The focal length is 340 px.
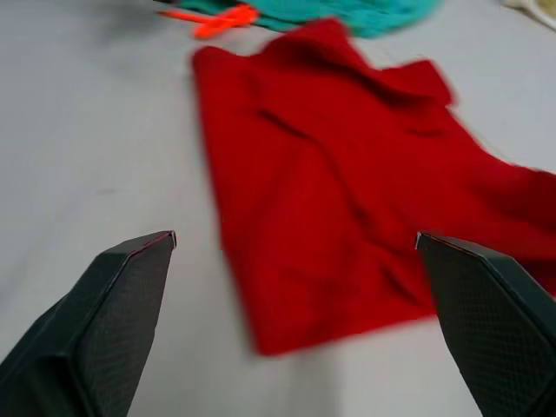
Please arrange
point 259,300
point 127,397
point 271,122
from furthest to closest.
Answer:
point 271,122 > point 259,300 > point 127,397

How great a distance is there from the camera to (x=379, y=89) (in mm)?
259

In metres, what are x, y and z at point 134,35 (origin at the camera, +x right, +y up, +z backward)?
(-0.126, 0.149, -0.293)

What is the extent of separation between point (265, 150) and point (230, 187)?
0.04 meters

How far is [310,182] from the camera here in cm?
19.5

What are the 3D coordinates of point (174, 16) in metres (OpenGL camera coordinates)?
(-0.101, 0.181, -0.321)

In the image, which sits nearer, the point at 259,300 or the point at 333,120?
the point at 259,300

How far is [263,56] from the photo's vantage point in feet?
0.83

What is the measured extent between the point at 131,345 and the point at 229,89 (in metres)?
0.20

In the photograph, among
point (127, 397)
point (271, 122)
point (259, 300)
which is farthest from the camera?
point (271, 122)

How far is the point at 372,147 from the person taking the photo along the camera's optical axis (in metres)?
0.23

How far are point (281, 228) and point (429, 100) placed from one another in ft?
0.59

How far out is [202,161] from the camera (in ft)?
0.68

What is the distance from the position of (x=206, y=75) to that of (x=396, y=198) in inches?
6.24

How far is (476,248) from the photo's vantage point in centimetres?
8.0

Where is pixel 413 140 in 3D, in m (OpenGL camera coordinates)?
(0.098, 0.049, -0.250)

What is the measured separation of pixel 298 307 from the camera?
153mm

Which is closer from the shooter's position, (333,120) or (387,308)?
(387,308)

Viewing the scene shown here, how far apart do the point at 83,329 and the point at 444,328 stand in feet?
0.27

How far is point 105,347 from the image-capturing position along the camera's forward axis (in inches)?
2.39

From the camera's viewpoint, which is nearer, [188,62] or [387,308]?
[387,308]

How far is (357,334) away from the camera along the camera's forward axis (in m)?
0.15
